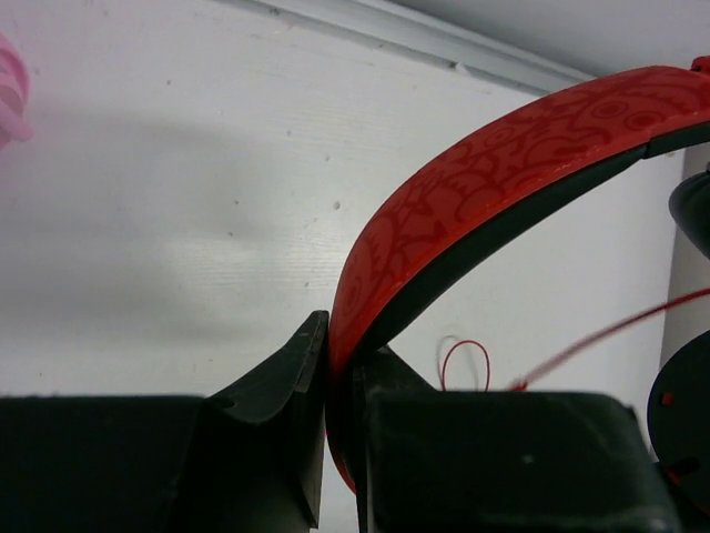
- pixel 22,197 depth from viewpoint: 31.0cm.
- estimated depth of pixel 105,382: 34.8cm.
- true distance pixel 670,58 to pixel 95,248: 71.5cm.
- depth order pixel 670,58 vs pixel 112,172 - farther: Pixel 670,58.
